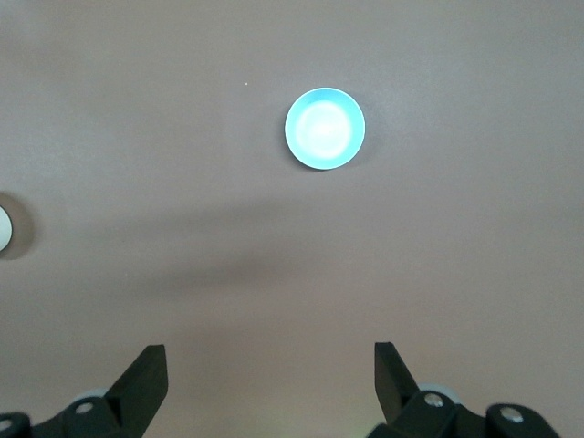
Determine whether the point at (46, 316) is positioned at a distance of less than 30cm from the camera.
No.
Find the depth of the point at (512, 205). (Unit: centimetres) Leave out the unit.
58.4
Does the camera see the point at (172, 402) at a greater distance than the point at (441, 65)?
Yes.
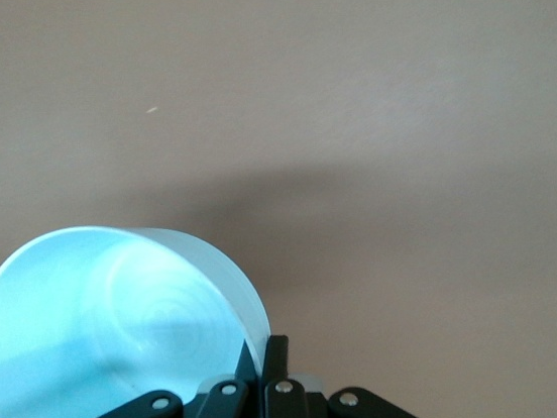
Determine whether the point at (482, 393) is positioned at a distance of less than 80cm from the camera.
Yes.
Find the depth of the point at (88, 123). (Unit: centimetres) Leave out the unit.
40.6
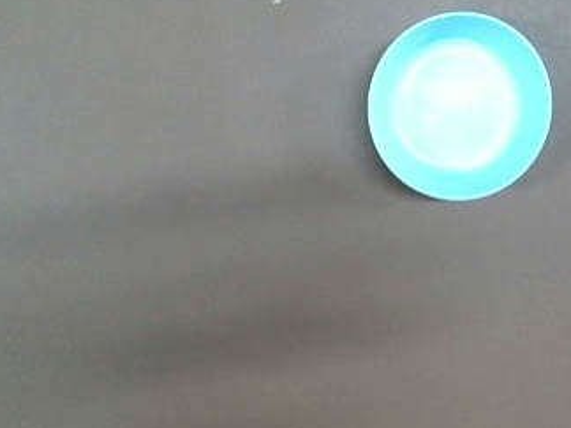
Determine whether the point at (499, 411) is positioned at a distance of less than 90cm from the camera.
Yes.
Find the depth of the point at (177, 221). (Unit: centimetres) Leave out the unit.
52.3
